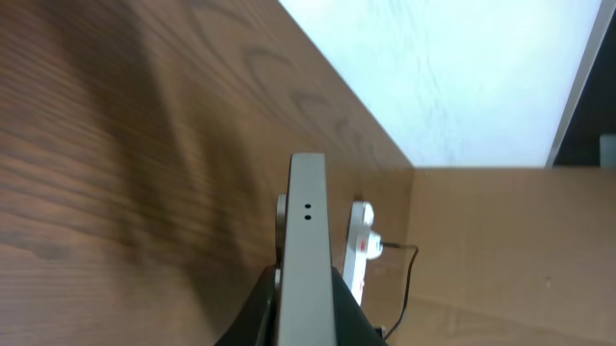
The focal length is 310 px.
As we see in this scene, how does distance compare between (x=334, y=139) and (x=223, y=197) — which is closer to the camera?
(x=223, y=197)

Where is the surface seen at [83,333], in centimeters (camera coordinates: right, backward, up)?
(-17.3, -23.6, -12.2)

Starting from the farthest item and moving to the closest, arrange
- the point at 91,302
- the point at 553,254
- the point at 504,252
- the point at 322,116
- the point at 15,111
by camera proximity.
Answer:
the point at 504,252 → the point at 553,254 → the point at 322,116 → the point at 91,302 → the point at 15,111

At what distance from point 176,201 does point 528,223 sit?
92.3cm

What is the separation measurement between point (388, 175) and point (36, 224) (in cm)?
74.9

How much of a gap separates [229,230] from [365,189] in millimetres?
417

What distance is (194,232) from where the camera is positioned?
1.052 ft

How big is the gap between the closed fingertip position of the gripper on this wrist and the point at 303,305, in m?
0.03

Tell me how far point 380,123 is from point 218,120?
0.52 meters

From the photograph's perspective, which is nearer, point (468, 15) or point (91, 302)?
point (91, 302)

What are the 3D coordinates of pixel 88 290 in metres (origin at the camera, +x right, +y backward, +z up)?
(-0.171, -0.238, -0.090)

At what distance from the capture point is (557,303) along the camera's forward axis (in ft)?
2.55

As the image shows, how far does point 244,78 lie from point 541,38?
1.362ft

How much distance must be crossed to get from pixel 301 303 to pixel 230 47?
0.34 m

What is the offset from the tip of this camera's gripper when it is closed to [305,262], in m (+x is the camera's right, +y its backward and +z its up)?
(0.000, 0.015, 0.011)

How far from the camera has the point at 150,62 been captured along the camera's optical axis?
275 millimetres

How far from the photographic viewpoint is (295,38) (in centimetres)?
46.6

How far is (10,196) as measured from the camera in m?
0.20

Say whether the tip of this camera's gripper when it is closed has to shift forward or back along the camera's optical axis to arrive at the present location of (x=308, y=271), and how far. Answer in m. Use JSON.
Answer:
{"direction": "back", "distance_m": 0.018}

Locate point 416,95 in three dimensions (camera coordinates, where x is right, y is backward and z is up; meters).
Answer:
(0.213, -0.628, 0.157)

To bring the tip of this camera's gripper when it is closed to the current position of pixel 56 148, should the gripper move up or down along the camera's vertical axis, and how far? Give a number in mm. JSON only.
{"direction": "up", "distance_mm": 51}

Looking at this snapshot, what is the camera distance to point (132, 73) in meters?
0.26

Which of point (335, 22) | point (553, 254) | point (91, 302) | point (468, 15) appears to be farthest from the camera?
point (553, 254)

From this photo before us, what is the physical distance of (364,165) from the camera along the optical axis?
70.6 centimetres

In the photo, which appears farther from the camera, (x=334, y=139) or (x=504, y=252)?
(x=504, y=252)

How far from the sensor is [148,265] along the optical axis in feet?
0.92

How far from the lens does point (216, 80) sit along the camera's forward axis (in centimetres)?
33.9
